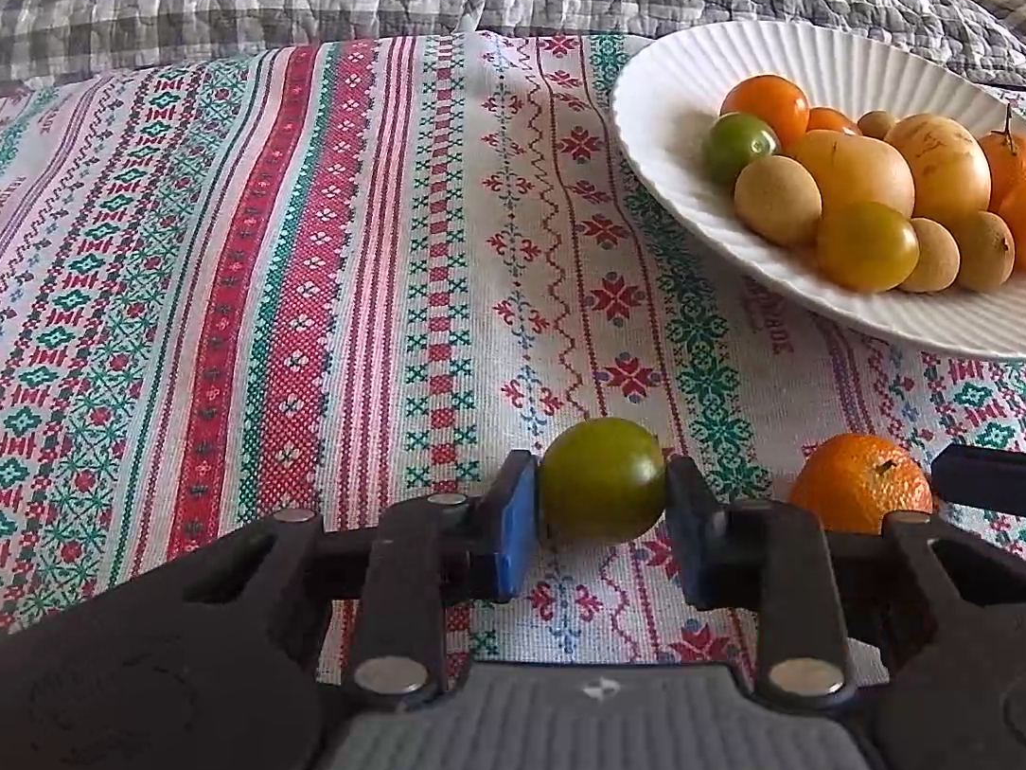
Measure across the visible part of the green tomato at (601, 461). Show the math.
Physical span ≈ 2.6 cm
Edges: (601, 418), (601, 541)
Span in the image = 541 - 418 = 123 px
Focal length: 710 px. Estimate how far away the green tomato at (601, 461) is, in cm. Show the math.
Depth = focal length · physical span / span in the image = 710 · 2.6 / 123 = 15.0 cm
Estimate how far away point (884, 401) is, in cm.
21.0
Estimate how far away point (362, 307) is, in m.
0.205
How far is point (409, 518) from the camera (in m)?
0.096
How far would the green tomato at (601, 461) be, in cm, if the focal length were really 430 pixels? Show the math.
Depth = focal length · physical span / span in the image = 430 · 2.6 / 123 = 9.1 cm
